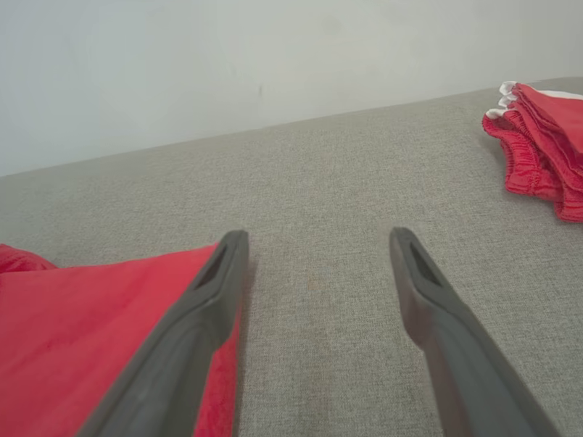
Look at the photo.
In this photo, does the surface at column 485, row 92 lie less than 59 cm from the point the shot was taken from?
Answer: Yes.
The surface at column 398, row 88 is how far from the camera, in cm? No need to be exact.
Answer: 56 cm.
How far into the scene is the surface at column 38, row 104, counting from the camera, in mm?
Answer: 642 mm.
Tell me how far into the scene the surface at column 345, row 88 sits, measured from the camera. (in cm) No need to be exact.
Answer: 57 cm.
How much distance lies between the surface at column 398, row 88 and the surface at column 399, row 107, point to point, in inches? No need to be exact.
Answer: 7 in.
